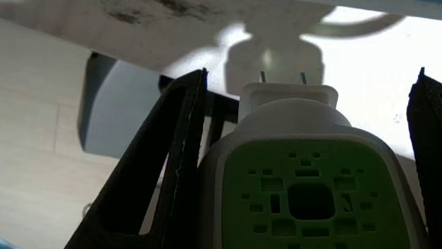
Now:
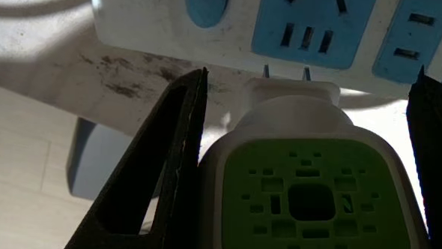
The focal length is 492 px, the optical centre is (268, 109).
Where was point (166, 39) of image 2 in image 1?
out of view
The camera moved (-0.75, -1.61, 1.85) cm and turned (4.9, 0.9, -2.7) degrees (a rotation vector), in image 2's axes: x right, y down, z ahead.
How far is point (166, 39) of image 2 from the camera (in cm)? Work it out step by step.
Same point in image 1: out of view, so can't triangulate
Estimated depth ≈ 16.2 cm
